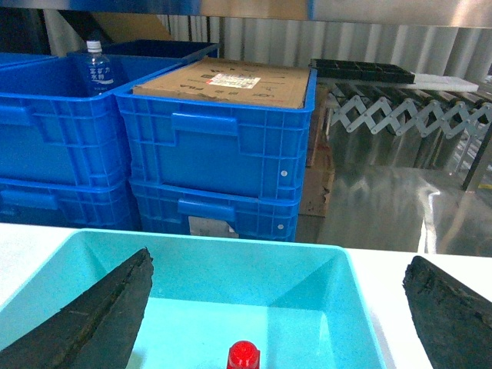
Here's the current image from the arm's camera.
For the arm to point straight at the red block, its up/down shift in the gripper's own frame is 210 mm down.
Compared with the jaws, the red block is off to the left.
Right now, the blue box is 264 mm from the gripper tips.
